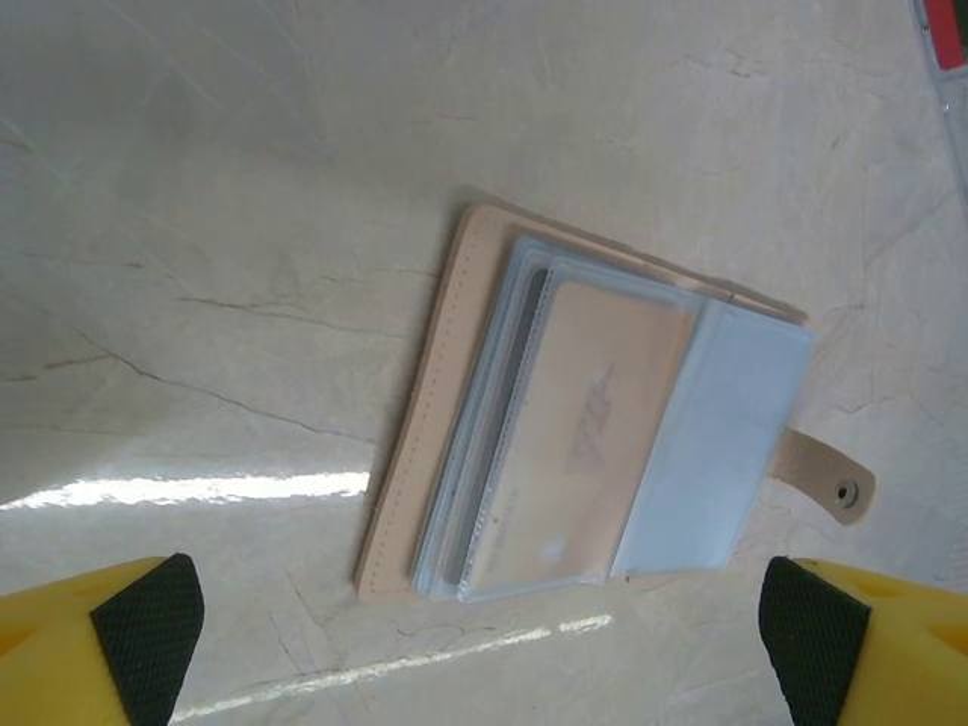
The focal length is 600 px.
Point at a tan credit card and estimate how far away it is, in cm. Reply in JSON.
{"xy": [613, 347], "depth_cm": 16.1}
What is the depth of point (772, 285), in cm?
20.5
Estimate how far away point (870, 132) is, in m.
0.206
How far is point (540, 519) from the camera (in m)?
0.168
